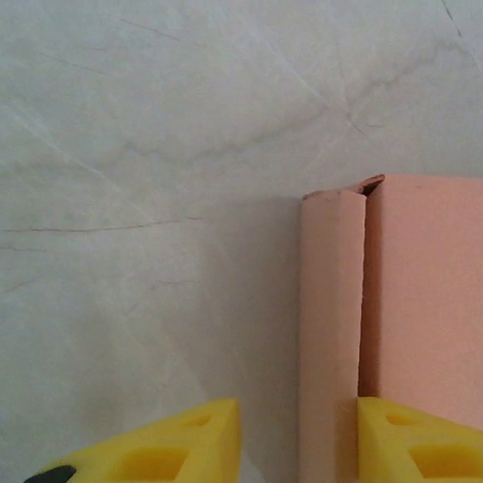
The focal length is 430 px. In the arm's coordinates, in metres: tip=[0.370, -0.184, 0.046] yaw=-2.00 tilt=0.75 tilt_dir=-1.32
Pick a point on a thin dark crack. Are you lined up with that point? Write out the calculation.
Thin dark crack: at (371, 323)
Where the gripper would land, going straight down: (235, 388)
Error right in the picture ≈ 0.017 m
Error up in the picture ≈ 0.021 m
Picture right, in the arm's axes = (cos(yaw), sin(yaw)) = (cos(-2.00), sin(-2.00)) = (-0.416, -0.909)
Picture up, in the arm's axes = (-sin(yaw), cos(yaw)) = (0.909, -0.416)
Move = error right · picture right + error up · picture up = 0.017 · (-0.416, -0.909) + 0.021 · (0.909, -0.416) = (0.012, -0.024) m
New position = tip + move = (0.370, -0.184) + (0.012, -0.024) = (0.382, -0.208) m
Distance to move = √(0.012² + (-0.024)²) = 0.027 m
Lined up (within 0.02 m)? 0.027 ≥ 0.02, so no
